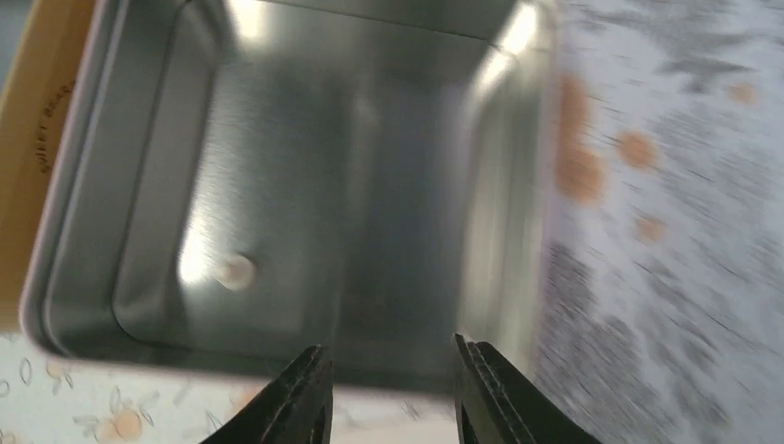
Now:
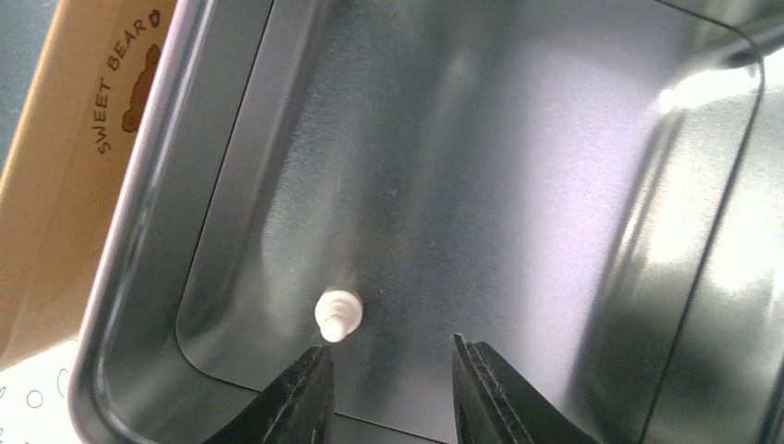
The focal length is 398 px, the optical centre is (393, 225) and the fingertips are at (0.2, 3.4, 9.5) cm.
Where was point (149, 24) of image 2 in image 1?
[71, 89]
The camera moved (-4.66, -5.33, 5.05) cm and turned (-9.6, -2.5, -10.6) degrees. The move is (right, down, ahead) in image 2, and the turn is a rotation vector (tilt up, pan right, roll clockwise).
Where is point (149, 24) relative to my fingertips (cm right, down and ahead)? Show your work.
Same point in image 1: (71, 89)
Lens distortion: small
Without the rotation = (71, 89) rotated by (9.6, 2.5, 10.6) degrees = (110, -45)
Parallax in y = -45 − 24 = -69 px
Pixels from centre = -45 − 225 = -270 px
Depth = (focal length × move down − pixels from centre × move ahead) / parallax = (398 × (-5.33) − (-270) × 5.05) / (-69) = (-2121.34 − (-1363.5)) / (-69) = -757.84 / (-69) = 11.0 cm
Right of the camera = (x − centre x) × depth / focal length = (149 − 393) × 11.0 / 398 = -6.7 cm
Down from the camera = (y − centre y) × depth / focal length = (24 − 225) × 11.0 / 398 = -5.6 cm
Offset = (right, down, depth) − fingertips = (-6.7, -5.6, 11.0) − (0.2, 3.4, 9.5) = (-6.9, -9.0, 1.5) cm
Between the fingers? no
